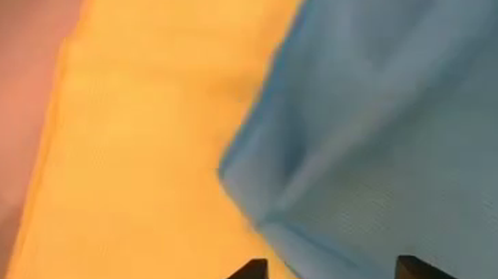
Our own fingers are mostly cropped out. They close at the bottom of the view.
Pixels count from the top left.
how much sideways and how much vertical for the gripper to target the turquoise towel at (480,133)
Reply in plain English.
Move the gripper 7.8 centimetres to the right and 1.5 centimetres up.
Project the fingertip-to-yellow towel at (137,235) vector onto the approach axis: how long is it? Reply in plain English.
10.2 centimetres more.
How far forward until the jaws are level with the turquoise towel at (480,133)? Reply in plain English.
Around 10.5 centimetres forward.
How far do I need to slide sideways to line up with the yellow towel at (137,235)? Reply in plain English.
8.5 centimetres to the left or so.
